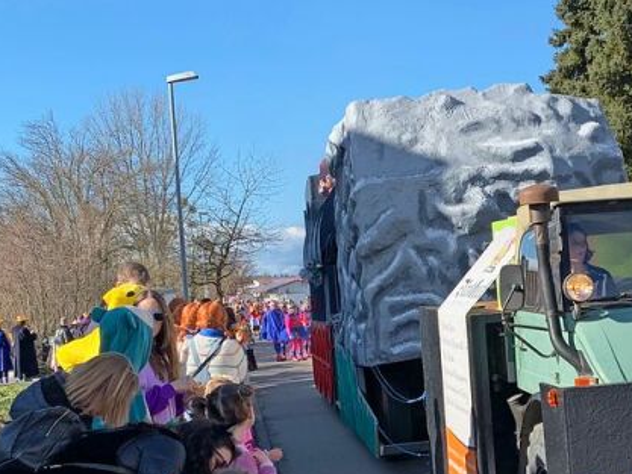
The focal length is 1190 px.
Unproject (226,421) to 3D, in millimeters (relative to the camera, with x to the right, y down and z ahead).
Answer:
(-353, 741, 4820)

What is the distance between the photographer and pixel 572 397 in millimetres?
5302

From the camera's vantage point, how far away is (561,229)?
256 inches

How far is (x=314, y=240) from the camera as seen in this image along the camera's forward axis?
1579cm

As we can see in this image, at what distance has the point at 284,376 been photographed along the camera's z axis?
28.6m

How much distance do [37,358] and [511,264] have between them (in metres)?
24.6

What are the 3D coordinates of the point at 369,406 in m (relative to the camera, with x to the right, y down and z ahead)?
(0.53, 1.70, 11.88)

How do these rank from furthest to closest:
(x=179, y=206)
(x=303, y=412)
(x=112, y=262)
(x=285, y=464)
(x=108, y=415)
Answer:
(x=112, y=262)
(x=179, y=206)
(x=303, y=412)
(x=285, y=464)
(x=108, y=415)

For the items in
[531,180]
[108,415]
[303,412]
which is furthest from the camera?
[303,412]

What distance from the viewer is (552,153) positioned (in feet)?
36.6

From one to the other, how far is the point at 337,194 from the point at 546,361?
627 centimetres

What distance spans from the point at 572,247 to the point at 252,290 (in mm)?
58650

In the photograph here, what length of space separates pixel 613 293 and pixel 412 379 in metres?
5.21

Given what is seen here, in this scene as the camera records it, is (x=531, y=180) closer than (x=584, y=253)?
No

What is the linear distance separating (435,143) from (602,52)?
22167 millimetres

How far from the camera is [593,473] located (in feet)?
17.3

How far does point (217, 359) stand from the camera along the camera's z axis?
401 inches

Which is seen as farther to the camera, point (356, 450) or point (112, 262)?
point (112, 262)

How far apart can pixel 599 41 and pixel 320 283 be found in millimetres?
18969

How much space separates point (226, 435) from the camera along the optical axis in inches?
180

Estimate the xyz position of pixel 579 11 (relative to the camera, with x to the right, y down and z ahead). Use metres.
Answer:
(7.55, -6.49, 33.96)

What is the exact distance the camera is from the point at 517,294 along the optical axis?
652cm

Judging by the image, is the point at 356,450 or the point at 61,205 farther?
the point at 61,205
